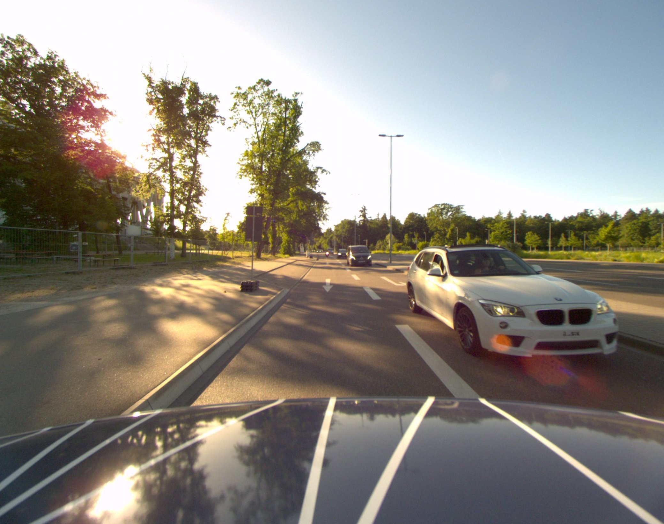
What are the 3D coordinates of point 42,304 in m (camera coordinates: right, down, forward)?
(-7.59, 1.11, 7.73)

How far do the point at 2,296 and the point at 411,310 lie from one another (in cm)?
1163

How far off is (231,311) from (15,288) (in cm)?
846

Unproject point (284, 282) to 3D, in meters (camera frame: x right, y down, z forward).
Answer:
(-2.40, 1.06, 15.00)

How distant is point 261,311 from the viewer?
24.6 ft

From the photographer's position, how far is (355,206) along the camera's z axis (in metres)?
56.9

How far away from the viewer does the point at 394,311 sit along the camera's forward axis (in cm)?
766

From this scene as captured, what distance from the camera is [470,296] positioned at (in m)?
4.49

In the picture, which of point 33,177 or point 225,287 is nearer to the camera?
point 225,287

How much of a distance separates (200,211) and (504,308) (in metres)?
35.0

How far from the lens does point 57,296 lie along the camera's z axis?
8906mm

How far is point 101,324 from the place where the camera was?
595 cm

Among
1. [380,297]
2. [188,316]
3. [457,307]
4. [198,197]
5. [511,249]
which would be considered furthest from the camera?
[511,249]

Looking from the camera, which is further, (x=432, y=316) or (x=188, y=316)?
(x=188, y=316)

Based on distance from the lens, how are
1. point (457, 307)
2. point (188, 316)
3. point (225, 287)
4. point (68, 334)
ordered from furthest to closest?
point (225, 287), point (188, 316), point (68, 334), point (457, 307)

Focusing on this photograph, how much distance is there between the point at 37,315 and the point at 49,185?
1011 inches

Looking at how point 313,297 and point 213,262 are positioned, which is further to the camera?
point 213,262

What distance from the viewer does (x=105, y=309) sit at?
736 cm

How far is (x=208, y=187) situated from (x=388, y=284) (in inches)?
1042

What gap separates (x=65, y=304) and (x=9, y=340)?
346 centimetres

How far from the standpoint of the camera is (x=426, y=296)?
224 inches

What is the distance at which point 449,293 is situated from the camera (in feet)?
15.7

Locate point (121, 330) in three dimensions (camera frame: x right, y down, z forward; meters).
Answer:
(-3.97, 1.30, 5.58)
